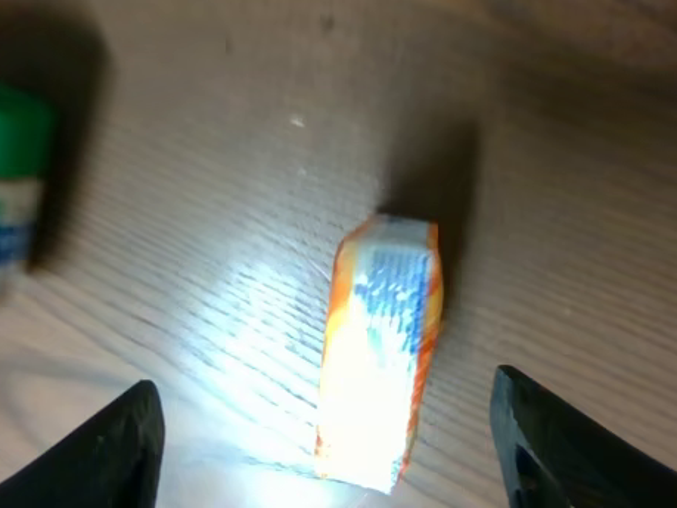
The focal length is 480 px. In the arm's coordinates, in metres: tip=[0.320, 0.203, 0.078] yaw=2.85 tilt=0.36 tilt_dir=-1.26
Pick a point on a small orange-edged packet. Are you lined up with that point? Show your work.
Small orange-edged packet: at (384, 316)
Where the gripper would land: (343, 351)
Error right in the image ≈ 0.010 m
Error up in the image ≈ 0.010 m
Image right, in the arm's axes = (cos(yaw), sin(yaw)) = (cos(2.85), sin(2.85)) = (-0.958, 0.287)
Image up, in the arm's axes = (-sin(yaw), cos(yaw)) = (-0.287, -0.958)
Move = error right × image right + error up × image up = 0.010 × (-0.958, 0.287) + 0.010 × (-0.287, -0.958) = (-0.012, -0.007) m
Goal = tip + move = (0.320, 0.203) + (-0.012, -0.007) = (0.308, 0.196) m
Distance to move = √((-0.012)² + (-0.007)²) = 0.014 m
Lined up (within 0.02 m)? 0.014 < 0.02, so yes
